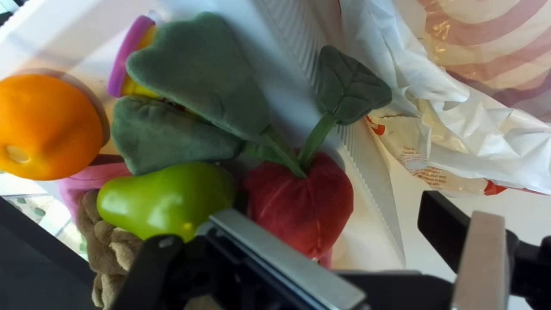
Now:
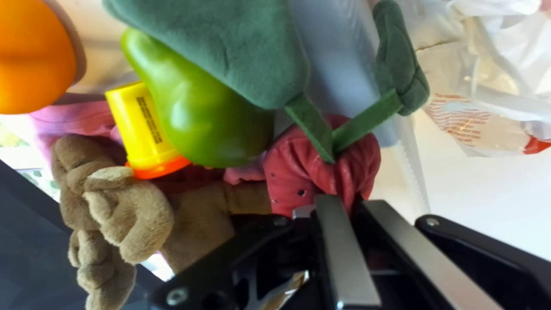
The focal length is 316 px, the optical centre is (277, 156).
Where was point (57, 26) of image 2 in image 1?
[94, 107]
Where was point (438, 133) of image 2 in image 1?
[410, 176]
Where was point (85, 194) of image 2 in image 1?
[111, 244]
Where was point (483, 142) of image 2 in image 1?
[448, 185]
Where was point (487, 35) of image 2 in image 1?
[435, 113]
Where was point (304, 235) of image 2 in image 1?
on the gripper
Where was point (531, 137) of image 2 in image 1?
[489, 181]
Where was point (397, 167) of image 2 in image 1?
[370, 215]
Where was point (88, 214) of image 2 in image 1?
[113, 261]
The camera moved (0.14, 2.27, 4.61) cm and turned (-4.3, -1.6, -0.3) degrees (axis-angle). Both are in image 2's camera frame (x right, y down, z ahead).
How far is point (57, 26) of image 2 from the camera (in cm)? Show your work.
Match in image 1: (94, 107)
Lens distortion: small
With the camera's turn undone = (94, 107) rotated by (4.3, 1.6, 0.3) degrees = (103, 82)
Shift in y = 82 − 26 = 56 px
Pixels from centre = 82 − 156 = -74 px
Depth = (focal length × move down − pixels from centre × move ahead) ÷ shift = (316 × 2.27 − (-74) × 4.61) ÷ 56 = (717.32 − (-341.14)) ÷ 56 = 1058.46 ÷ 56 = 18.9 cm
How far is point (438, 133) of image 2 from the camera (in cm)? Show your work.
Match in image 1: (410, 176)
Lens distortion: small
With the camera's turn undone = (410, 176) rotated by (4.3, 1.6, 0.3) degrees = (420, 153)
Shift in y = 153 − 133 = 20 px
Pixels from centre = 153 − 156 = -3 px
Depth = (focal length × move down − pixels from centre × move ahead) ÷ shift = (316 × 2.27 − (-3) × 4.61) ÷ 20 = (717.32 − (-13.83)) ÷ 20 = 731.15 ÷ 20 = 36.6 cm
